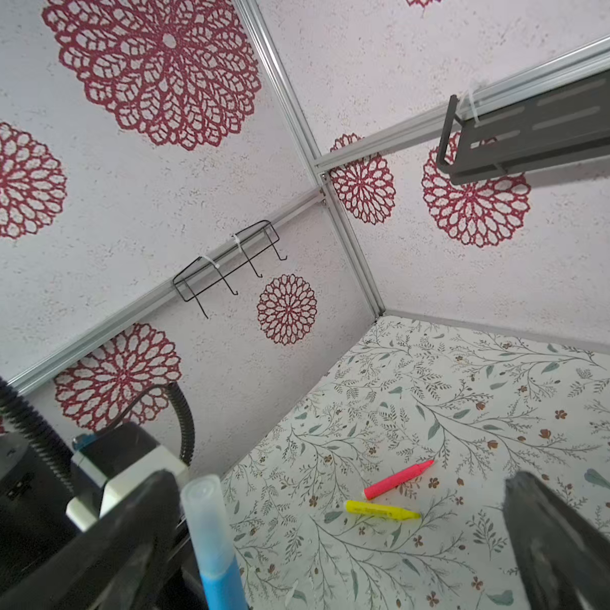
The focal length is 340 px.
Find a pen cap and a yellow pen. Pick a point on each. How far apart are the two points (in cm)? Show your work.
Pen cap: pixel (202, 500), depth ~ 13.7 cm
Yellow pen: pixel (395, 513), depth ~ 49.0 cm
Offset across the image ~ 25.3 cm
Depth offset = 49.0 - 13.7 = 35.3 cm
Distance = sqrt(offset across the image**2 + depth offset**2) = sqrt(25.3**2 + 35.3**2) = 43.4 cm
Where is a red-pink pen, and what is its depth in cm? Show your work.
Pixel: (413, 471)
Edge pixels: (365, 495), (433, 461)
Span in pixels = sqrt((433 - 365)**2 + (495 - 461)**2) = 76 px
Physical span ~ 11.7 cm
Distance from the camera = focal length * physical span / span in pixels = 340 * 11.7 / 76 = 52.3 cm
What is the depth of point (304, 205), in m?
0.847
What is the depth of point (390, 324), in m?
0.913
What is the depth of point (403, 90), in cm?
61.0
